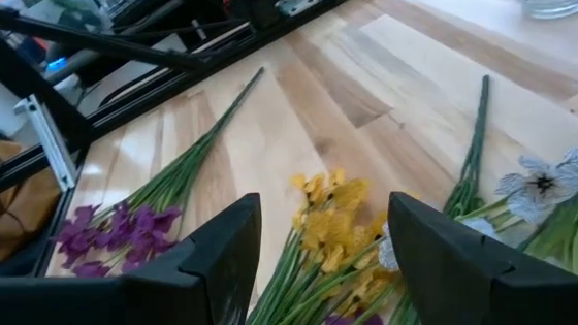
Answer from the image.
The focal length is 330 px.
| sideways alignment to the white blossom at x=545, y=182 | right: 3.7 in |
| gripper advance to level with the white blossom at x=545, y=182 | 1.2 in |
